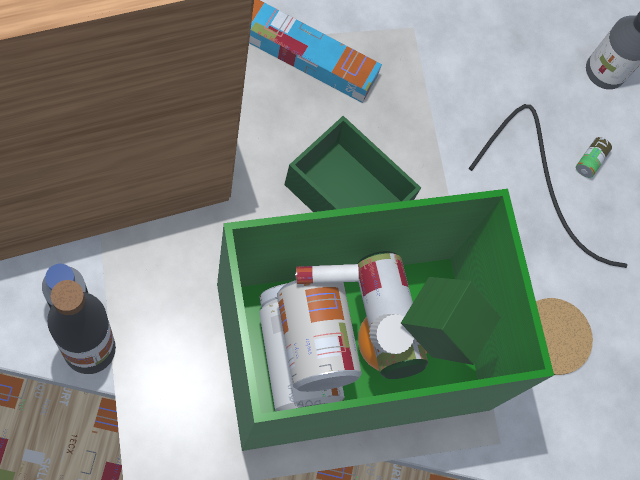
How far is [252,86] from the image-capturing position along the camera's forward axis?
4.202 ft

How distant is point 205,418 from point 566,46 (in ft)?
2.313

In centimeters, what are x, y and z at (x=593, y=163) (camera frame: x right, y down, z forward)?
(35.5, -9.9, 128.0)

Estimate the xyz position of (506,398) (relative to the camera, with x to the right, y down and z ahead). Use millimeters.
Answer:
(206, 175, 1093)

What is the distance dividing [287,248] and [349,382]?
0.523 ft

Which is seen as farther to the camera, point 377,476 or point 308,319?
point 377,476

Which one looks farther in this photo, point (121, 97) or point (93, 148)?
point (93, 148)

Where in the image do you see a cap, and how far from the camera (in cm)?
[390, 334], 101.5 cm

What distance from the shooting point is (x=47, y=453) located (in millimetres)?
1749

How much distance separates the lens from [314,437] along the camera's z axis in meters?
1.128

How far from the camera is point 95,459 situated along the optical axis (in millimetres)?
1757

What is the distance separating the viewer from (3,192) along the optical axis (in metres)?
0.991

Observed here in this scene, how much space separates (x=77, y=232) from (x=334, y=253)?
0.305 meters

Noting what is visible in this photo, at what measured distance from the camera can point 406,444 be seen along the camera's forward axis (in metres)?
1.157

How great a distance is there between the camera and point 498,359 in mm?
1109

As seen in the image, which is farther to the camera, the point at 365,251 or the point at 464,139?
the point at 464,139

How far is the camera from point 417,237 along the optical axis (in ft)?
3.682

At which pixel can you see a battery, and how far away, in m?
(594, 157), 1.283 m

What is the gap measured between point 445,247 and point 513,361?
0.592ft
